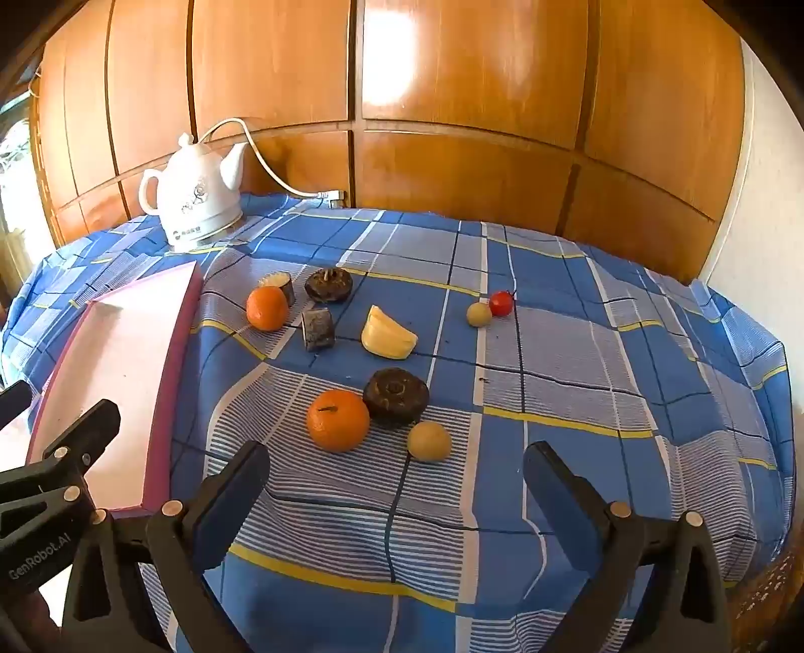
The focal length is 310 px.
Ignore everything else; how wide is the dark round fruit located at x=395, y=395?
A) 2.2 cm
B) 4.1 cm
C) 1.2 cm
D) 7.7 cm
=> B
Straight-line distance, the cloth located at x=651, y=384 to the dark round fruit located at x=395, y=395?
A) 27.0 cm
B) 56.7 cm
=> A
Of the dark round fruit located at x=395, y=395 and the cherry tomato, which is a longer way from the camera?
A) the cherry tomato
B) the dark round fruit
=> A
